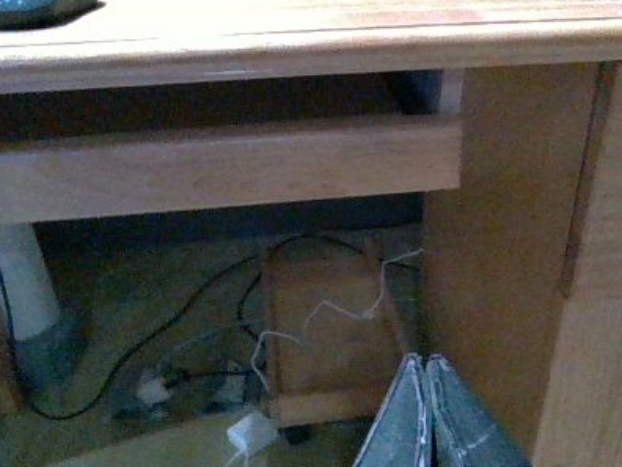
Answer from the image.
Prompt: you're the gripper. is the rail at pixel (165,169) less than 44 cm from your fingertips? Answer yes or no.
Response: yes

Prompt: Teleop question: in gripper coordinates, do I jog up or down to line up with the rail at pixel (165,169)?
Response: down

